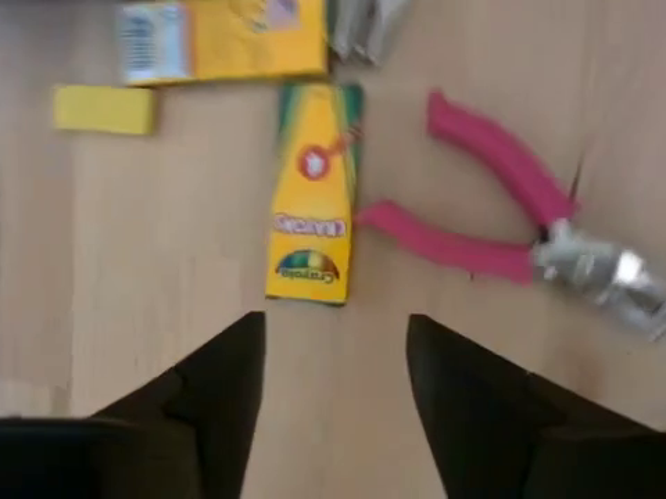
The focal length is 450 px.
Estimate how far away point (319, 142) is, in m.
0.197
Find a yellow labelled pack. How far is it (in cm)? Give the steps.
Position in the image: (321, 106)
Edges: (306, 299), (323, 83)
Span in pixels = √((323 − 306)² + (299 − 83)²) = 217 px
True span ≈ 9.6 cm
Depth = focal length × true span / span in pixels = 450 × 9.6 / 217 = 19.9 cm
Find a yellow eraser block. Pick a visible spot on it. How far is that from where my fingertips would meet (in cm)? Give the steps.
Where the fingertips would meet: at (334, 332), depth ≈ 11.0 cm
Yellow eraser block: at (108, 110), depth ≈ 21.7 cm
Ahead = object depth − fingertip depth = 21.7 − 11.0 = 10.7 cm
Right of the fingertips ≈ -10.0 cm
Down from the fingertips ≈ -8.9 cm
Distance = √(ahead² + right² + down²) = √(10.7² + (-10.0)² + (-8.9)²) = 17.1 cm
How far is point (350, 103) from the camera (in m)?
0.195
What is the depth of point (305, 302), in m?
0.217
